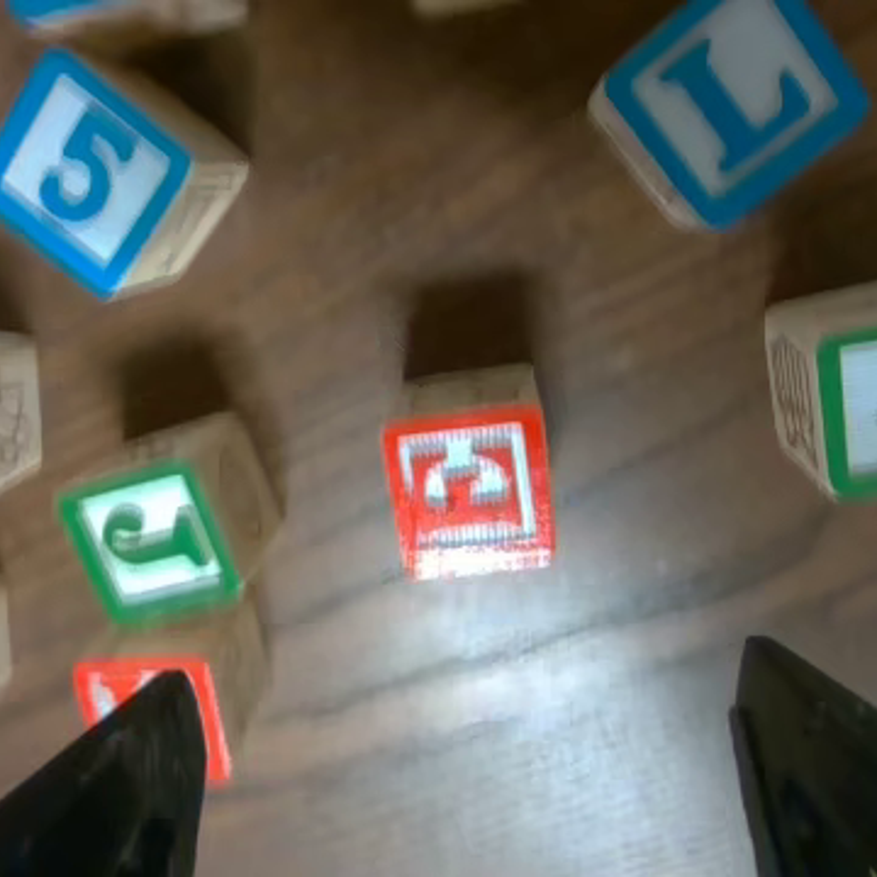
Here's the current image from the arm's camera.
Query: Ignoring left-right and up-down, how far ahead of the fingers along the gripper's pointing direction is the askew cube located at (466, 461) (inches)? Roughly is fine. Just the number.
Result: 2
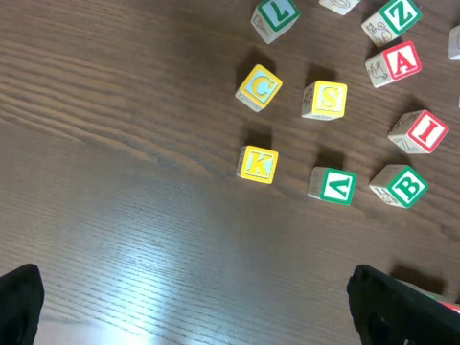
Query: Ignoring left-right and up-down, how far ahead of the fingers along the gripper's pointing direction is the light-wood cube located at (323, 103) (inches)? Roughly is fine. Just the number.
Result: 8
